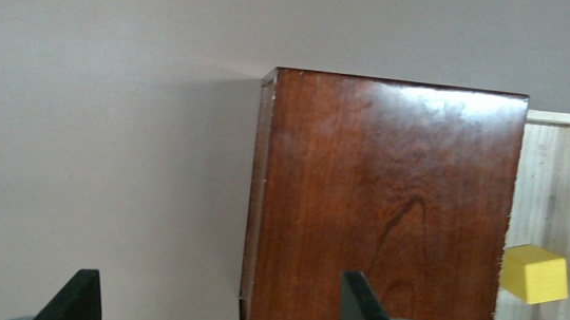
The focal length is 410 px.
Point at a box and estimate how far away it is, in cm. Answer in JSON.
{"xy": [386, 219], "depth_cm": 41.3}
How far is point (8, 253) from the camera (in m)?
0.619
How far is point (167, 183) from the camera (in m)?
0.616
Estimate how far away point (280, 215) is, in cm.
41.0
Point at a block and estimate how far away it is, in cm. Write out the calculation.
Pixel: (535, 273)
Edges: (534, 245), (534, 304)
Span in the image = 304 - 245 = 59 px
Actual span: about 7.1 cm
Depth = focal length * actual span / span in the image = 410 * 7.1 / 59 = 49.3 cm
